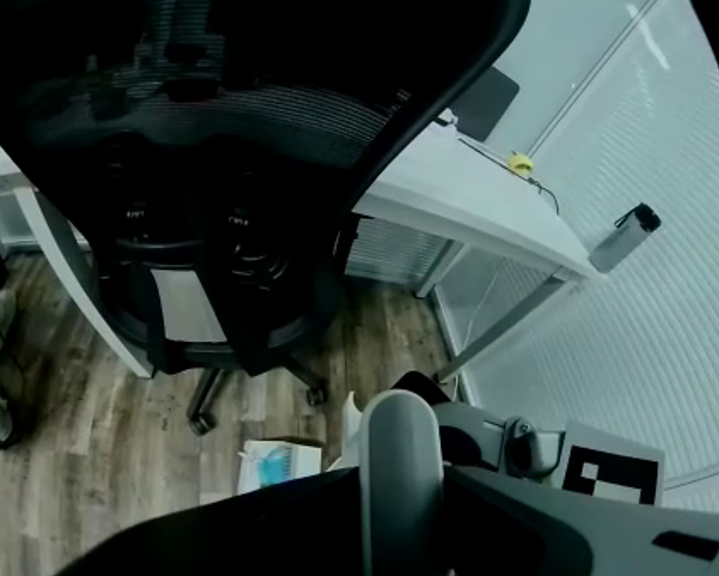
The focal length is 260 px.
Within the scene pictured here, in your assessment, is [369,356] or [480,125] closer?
[480,125]

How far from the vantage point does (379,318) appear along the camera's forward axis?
1229 millimetres

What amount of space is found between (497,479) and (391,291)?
1.31 m

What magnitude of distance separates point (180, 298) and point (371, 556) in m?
0.40

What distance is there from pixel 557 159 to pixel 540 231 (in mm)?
561

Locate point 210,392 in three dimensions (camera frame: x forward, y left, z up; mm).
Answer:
(813, 529, -336)

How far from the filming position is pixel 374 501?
73mm

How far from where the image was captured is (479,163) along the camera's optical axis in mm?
656

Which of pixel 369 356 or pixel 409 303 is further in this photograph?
pixel 409 303

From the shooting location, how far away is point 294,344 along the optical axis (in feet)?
1.74

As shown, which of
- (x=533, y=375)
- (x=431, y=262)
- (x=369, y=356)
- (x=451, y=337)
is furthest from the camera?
(x=431, y=262)

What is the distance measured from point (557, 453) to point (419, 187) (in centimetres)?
36.4

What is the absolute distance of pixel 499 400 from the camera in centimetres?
84.6

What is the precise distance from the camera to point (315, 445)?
784 mm

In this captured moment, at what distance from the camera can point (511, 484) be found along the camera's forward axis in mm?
59

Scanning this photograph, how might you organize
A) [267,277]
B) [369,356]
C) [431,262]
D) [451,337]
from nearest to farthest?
[267,277]
[369,356]
[451,337]
[431,262]

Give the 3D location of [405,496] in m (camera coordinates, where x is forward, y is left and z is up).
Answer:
(0.073, -0.014, -0.074)

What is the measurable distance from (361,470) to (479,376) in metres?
1.08

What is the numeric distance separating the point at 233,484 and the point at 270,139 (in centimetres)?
89.1

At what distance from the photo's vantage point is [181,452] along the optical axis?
659 millimetres

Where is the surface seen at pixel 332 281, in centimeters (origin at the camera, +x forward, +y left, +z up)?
(51.0, 5.3, 1.4)

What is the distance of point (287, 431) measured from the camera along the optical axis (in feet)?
2.60

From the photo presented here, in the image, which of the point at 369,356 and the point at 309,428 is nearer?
the point at 309,428
